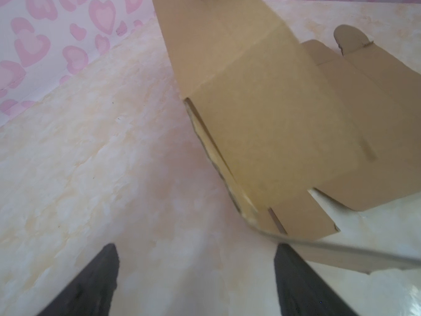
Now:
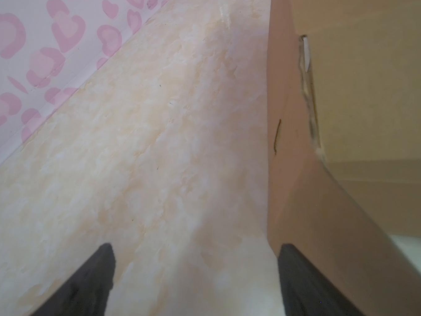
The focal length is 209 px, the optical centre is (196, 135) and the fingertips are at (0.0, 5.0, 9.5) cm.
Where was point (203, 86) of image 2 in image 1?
[150, 105]
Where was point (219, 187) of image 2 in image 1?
[145, 195]
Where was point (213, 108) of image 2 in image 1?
[155, 125]
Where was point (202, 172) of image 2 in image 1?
[134, 181]
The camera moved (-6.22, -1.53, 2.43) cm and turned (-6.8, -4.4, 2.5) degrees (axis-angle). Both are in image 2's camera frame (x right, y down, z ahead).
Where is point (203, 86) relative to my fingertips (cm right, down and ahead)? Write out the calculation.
In image 1: (150, 105)
Lens distortion: small
With the camera's turn undone = (150, 105) rotated by (6.8, 4.4, -2.5) degrees = (164, 81)
Shift in x = 164 − 203 = -39 px
Pixels from centre = 164 − 196 = -32 px
Depth = (focal length × move right − pixels from centre × move ahead) / shift = (209 × (-6.22) − (-32) × 2.43) / (-39) = (-1299.98 − (-77.76)) / (-39) = -1222.22 / (-39) = 31.3 cm
Right of the camera ≈ 1.0 cm
Down from the camera ≈ -6.9 cm
From the fingertips = (right, down, depth) − fingertips = (1.0, -6.9, 31.3) − (0.0, 5.0, 9.5) = (1.0, -11.9, 21.8) cm
Between the fingers? no
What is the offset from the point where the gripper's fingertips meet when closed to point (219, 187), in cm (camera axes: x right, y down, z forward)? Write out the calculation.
In image 1: (145, 195)
Lens distortion: small
With the camera's turn undone = (145, 195) rotated by (6.8, 4.4, -2.5) degrees = (165, 170)
Shift in x = 165 − 219 = -54 px
Pixels from centre = 165 − 196 = -31 px
Depth = (focal length × move right − pixels from centre × move ahead) / shift = (209 × (-6.22) − (-31) × 2.43) / (-54) = (-1299.98 − (-75.33)) / (-54) = -1224.65 / (-54) = 22.7 cm
Right of the camera ≈ 2.4 cm
Down from the camera ≈ 5.2 cm
From the fingertips = (right, down, depth) − fingertips = (2.4, 5.2, 22.7) − (0.0, 5.0, 9.5) = (2.4, 0.2, 13.2) cm
Between the fingers? no
